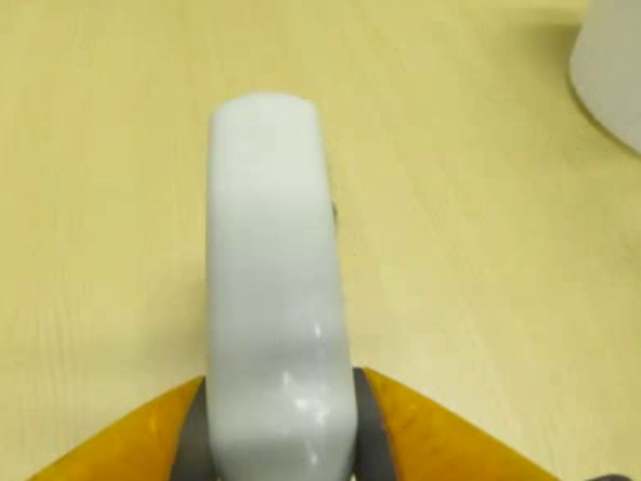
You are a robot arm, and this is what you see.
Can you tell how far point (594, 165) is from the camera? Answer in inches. 13.9 in.
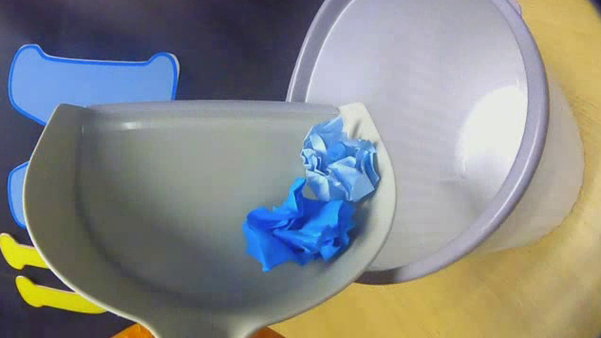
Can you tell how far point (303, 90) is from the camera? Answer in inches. 10.7 in.
